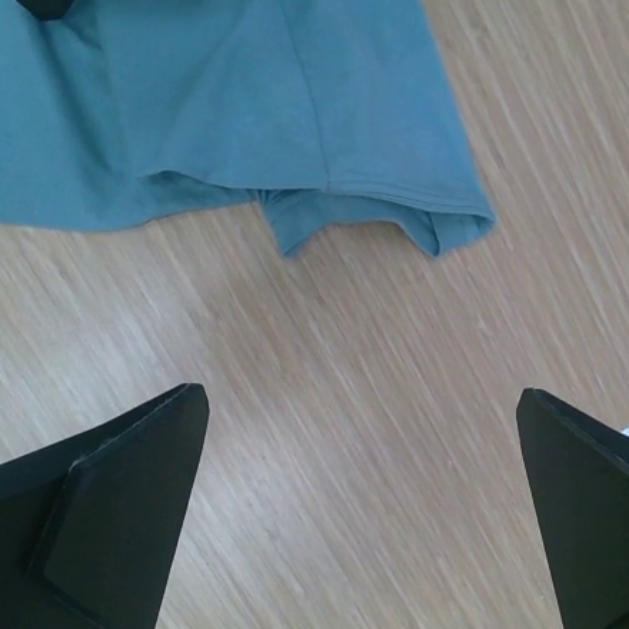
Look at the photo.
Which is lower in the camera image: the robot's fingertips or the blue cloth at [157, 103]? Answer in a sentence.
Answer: The robot's fingertips are lower in the camera image.
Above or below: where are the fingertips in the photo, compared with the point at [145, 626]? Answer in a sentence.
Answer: In the photo, the fingertips are above the point at [145, 626].
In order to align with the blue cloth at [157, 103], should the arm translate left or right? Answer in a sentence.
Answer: The blue cloth is positioned to the gripper's left.
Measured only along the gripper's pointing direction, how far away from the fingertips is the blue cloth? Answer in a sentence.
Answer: The remaining forward travel before the fingers are even with the blue cloth is 0.216 m.
